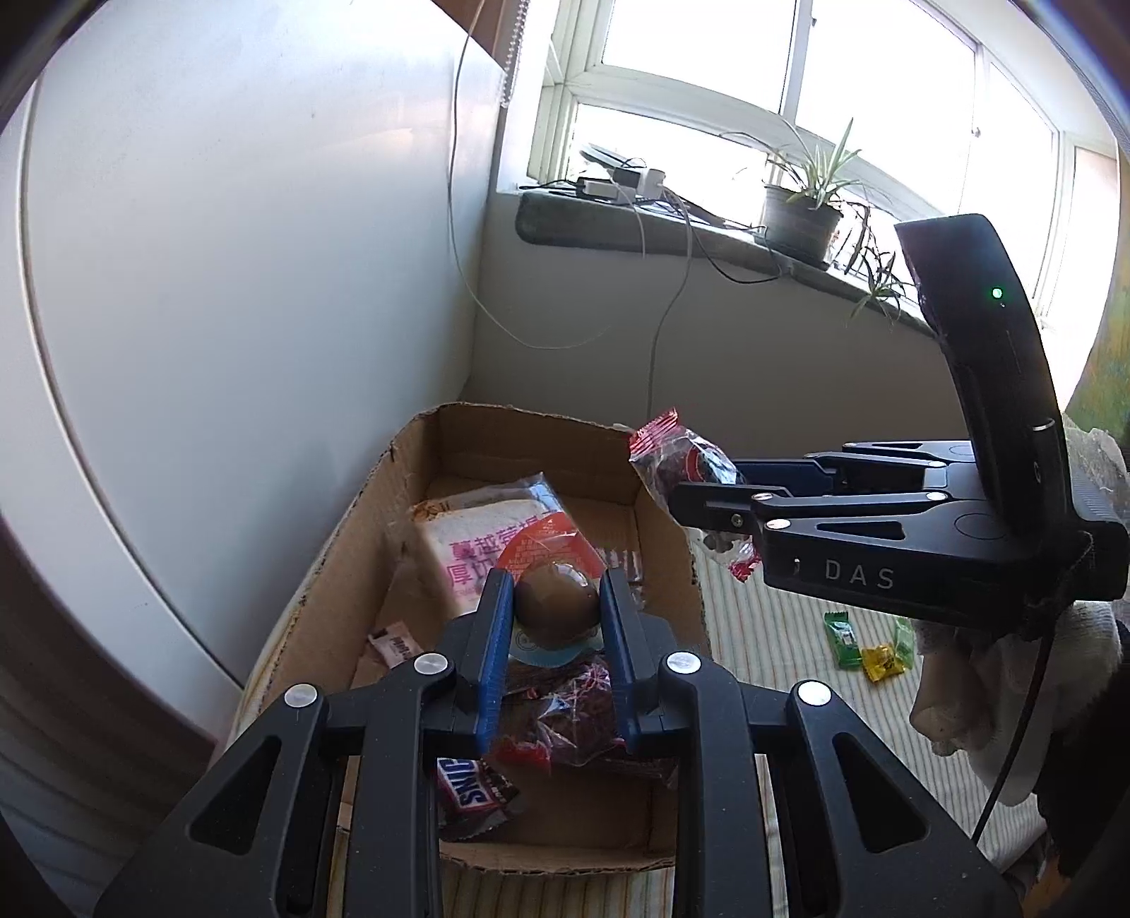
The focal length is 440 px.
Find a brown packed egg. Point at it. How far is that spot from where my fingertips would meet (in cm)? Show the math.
Where the fingertips would meet: pixel (555, 583), depth ≈ 13.1 cm
Brown packed egg: pixel (555, 597), depth ≈ 11.3 cm
Forward = object depth − fingertip depth = 11.3 − 13.1 = -1.8 cm
Right of the fingertips ≈ 0.0 cm
Down from the fingertips ≈ -0.1 cm
Distance = √(forward² + right² + down²) = √((-1.8)² + 0.0² + (-0.1)²) = 1.8 cm
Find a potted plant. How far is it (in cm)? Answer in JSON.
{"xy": [802, 218], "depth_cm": 53.3}
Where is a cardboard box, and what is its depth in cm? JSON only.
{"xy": [583, 820], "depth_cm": 14.8}
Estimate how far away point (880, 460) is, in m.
0.14
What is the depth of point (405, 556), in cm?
25.4
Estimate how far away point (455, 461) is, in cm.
31.6
